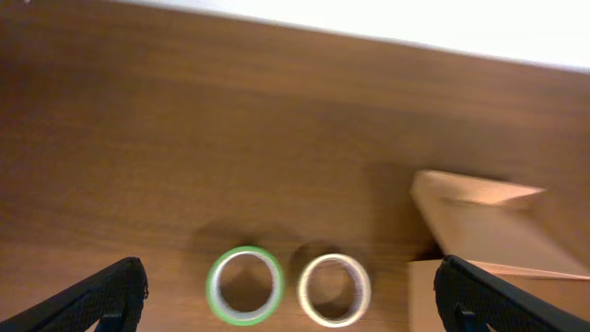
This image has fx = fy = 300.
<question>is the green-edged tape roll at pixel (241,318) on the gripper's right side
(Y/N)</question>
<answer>N</answer>
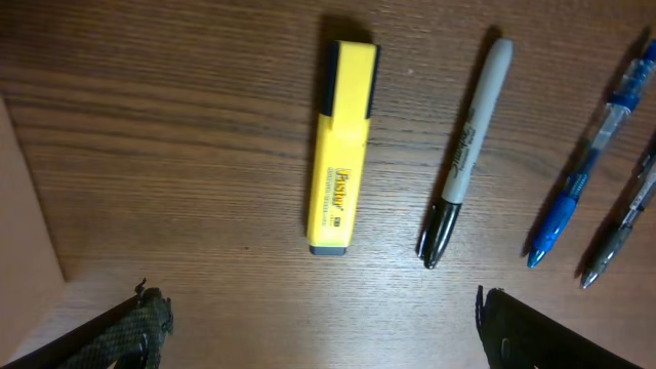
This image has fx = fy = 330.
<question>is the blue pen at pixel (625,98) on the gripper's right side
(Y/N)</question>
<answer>Y</answer>
